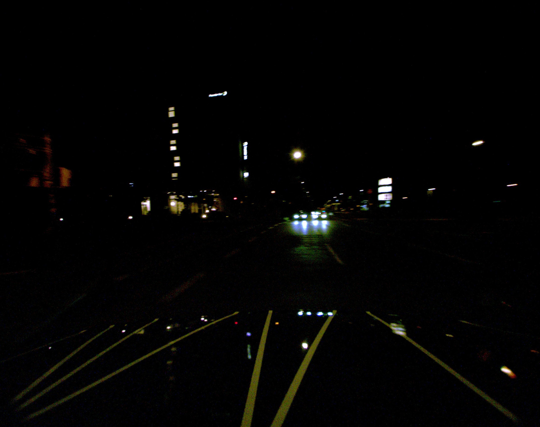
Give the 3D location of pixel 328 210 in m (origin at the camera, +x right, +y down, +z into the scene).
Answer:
(22.44, -2.03, 74.15)

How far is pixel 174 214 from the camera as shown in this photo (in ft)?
93.5

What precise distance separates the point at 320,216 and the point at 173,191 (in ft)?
79.3

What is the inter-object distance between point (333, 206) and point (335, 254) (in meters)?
52.6

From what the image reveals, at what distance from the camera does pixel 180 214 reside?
33385mm

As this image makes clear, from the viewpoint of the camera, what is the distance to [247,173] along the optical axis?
3260 cm

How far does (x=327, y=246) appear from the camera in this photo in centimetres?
816

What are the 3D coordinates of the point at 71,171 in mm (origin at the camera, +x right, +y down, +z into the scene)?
(-26093, -5784, 24743)

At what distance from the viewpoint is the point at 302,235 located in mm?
11620

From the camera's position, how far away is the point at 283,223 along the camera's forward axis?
75.6ft

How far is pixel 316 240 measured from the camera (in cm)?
992

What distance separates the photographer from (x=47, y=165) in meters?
5.25

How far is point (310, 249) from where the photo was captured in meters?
7.77

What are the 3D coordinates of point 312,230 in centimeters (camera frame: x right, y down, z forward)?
(318, 113, 1457)

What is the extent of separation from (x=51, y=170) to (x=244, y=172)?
28.9 metres
